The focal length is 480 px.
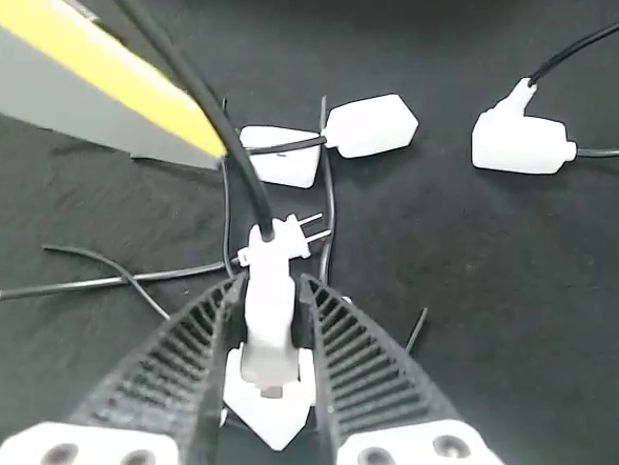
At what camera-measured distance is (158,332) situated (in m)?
0.101

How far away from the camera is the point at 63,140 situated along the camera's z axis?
321 millimetres

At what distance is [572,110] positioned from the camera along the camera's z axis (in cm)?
30.7

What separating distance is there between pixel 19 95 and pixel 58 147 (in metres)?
0.254

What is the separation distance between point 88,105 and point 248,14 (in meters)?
0.307

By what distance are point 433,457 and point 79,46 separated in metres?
0.095

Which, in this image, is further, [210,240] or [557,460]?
[210,240]

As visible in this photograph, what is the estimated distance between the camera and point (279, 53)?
346mm

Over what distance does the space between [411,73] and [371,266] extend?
14.8 centimetres

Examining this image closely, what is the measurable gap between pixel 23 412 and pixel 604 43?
1.387ft

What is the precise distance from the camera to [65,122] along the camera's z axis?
0.098 m

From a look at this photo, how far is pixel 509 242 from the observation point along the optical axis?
0.882ft

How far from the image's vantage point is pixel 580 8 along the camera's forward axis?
347 mm

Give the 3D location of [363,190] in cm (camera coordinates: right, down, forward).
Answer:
(3.2, -2.5, 28.9)

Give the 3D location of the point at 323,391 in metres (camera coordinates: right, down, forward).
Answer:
(0.003, 0.030, 0.092)

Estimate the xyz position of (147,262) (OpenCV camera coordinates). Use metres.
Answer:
(-0.094, 0.017, 0.276)

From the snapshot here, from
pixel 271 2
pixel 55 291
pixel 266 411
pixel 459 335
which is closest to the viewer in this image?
pixel 266 411

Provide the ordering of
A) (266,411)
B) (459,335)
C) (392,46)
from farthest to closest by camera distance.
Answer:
(392,46), (459,335), (266,411)

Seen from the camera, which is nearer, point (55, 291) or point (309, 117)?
point (55, 291)

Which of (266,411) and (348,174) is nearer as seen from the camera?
(266,411)

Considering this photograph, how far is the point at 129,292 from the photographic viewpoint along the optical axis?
0.268 metres

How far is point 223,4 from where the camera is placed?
37.5 cm

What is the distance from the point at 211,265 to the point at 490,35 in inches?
9.97
